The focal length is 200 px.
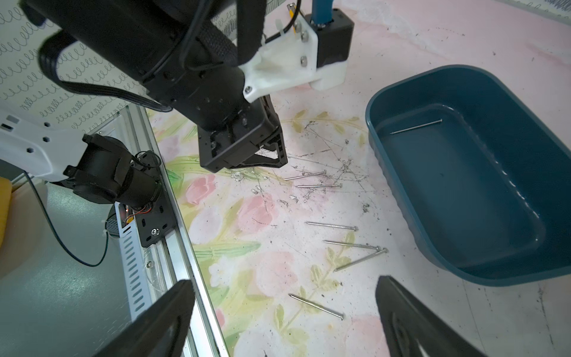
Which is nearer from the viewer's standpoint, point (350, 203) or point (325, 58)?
point (325, 58)

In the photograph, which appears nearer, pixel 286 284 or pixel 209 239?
pixel 286 284

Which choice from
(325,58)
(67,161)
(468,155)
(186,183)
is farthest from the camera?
(186,183)

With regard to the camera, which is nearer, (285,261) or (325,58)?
(325,58)

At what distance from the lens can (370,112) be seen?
0.946 feet

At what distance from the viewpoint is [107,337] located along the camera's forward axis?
0.322 meters

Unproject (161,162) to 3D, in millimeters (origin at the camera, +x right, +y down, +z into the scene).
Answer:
(-270, -24, 447)

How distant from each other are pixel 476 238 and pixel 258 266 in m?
0.292

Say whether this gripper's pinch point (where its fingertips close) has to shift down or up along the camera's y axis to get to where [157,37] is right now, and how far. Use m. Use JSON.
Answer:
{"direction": "up", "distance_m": 0.121}

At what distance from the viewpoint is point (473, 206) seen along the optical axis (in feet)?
0.870

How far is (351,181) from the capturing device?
0.321 metres

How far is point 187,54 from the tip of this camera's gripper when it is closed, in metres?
0.134

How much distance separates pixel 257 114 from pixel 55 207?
615 mm

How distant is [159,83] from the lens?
12.6 centimetres

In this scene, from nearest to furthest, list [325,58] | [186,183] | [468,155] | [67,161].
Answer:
1. [325,58]
2. [67,161]
3. [468,155]
4. [186,183]

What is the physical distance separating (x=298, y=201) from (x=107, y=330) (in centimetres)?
36.8

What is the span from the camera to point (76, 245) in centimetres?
41.1

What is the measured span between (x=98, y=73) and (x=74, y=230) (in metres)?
0.348

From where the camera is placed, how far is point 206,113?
0.507 ft

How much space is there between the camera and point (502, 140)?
0.861 ft

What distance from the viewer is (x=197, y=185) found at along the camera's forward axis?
0.397 m

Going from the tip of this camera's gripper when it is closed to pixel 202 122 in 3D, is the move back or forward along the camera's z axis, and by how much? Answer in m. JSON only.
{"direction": "forward", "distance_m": 0.067}

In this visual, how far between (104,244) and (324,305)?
43.0 centimetres

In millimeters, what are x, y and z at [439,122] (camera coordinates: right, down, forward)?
(249, -77, 318)

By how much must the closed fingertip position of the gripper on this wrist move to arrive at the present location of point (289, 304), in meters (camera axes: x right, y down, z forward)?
(0.009, 0.117, 0.182)

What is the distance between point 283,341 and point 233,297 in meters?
0.089

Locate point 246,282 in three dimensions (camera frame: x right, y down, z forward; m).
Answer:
(-0.055, 0.153, 0.302)
